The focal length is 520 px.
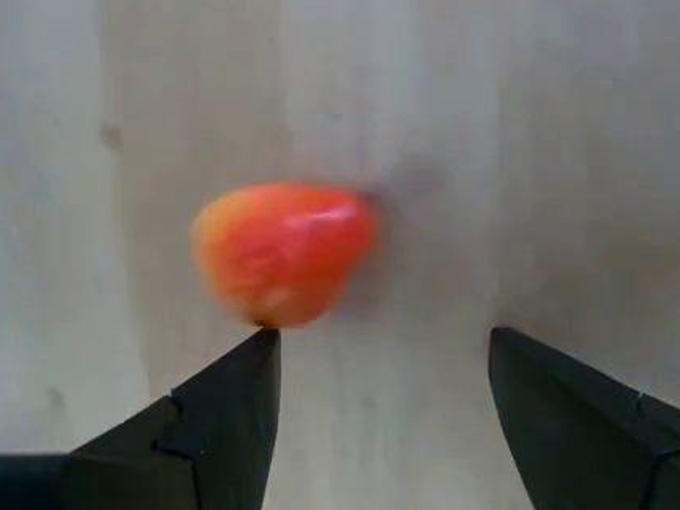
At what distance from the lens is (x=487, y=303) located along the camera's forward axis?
112 millimetres

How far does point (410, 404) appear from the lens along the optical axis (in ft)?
0.402

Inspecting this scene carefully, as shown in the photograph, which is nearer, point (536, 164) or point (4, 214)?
point (536, 164)

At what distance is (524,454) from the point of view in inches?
3.50

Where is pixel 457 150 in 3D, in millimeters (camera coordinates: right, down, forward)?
(24, -21, 107)

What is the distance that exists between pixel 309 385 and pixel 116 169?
0.075 metres

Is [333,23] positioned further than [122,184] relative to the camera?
No

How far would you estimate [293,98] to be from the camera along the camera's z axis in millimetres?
116

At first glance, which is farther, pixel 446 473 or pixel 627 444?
pixel 446 473

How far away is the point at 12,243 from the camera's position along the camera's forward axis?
0.153 meters

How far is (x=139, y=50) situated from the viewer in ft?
0.412

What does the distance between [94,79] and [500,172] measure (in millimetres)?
103

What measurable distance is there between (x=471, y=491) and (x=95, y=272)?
114 millimetres

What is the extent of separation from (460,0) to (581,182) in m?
0.042

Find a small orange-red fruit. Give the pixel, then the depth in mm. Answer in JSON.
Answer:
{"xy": [283, 253], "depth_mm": 99}

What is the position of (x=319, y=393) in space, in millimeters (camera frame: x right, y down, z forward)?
(-5, 35, 130)

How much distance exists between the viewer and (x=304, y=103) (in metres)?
0.115

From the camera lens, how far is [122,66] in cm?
12.8
